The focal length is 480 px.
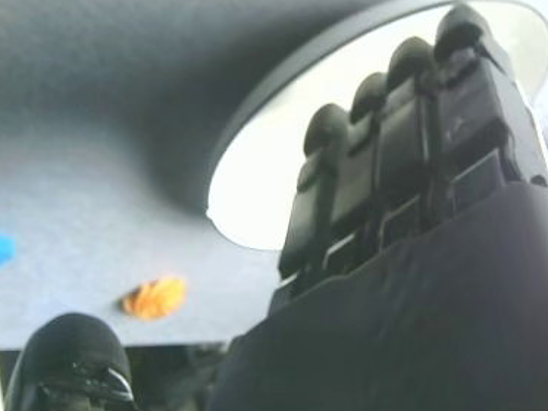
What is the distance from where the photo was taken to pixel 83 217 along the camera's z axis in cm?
24.5

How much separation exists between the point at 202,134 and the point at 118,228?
0.077 metres

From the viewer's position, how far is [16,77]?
165 millimetres

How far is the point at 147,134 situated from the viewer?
212 mm

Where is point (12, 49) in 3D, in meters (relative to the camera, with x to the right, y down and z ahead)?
(-0.079, -0.048, 0.156)

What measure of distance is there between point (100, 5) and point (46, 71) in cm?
3.0

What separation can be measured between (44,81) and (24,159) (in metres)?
0.041

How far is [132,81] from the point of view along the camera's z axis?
18.5 centimetres

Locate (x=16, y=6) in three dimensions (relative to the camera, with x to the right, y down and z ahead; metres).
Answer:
(-0.072, -0.057, 0.145)

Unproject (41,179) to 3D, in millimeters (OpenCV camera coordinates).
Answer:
(-95, -11, 211)

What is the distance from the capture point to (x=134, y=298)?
34.1 centimetres

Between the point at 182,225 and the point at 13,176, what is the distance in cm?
10.3

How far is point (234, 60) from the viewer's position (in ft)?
0.641

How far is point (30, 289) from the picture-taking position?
0.933 ft

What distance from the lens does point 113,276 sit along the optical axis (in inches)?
12.19

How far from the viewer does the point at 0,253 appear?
0.230 m
